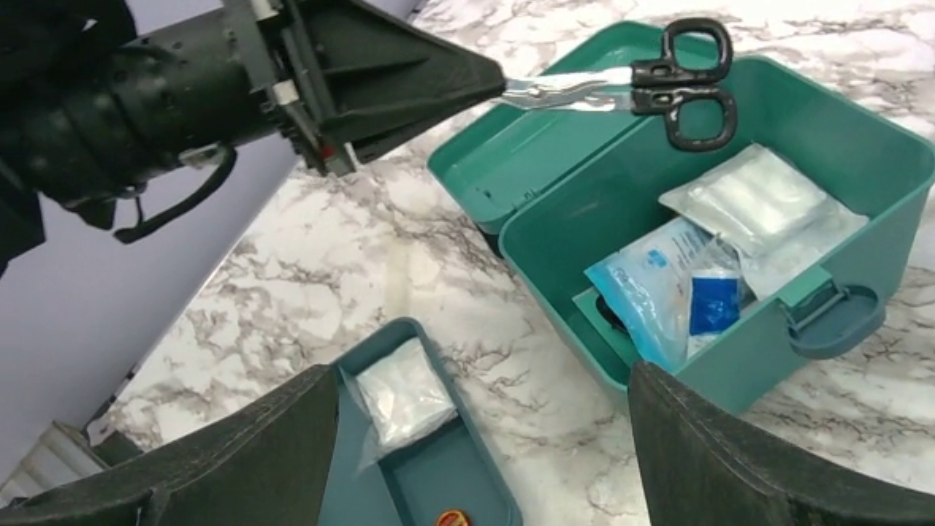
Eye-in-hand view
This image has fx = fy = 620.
In a straight line, how far is the white packet at [404, 396] from the fingertips? Answer in a sentence. The white packet at [404, 396] is located 0.368 metres from the end effector's fingertips.
What's the along-axis gap between the gripper tips and the lid at [412, 523]? Answer in a sentence. The along-axis distance from the fingertips to the lid at [412, 523] works out to 0.086 metres.
How far does the lid at [412, 523] sit to either side of the jaws? Answer in a sentence. The left/right displacement of the lid at [412, 523] relative to the tool tip is 0.062 metres to the left.
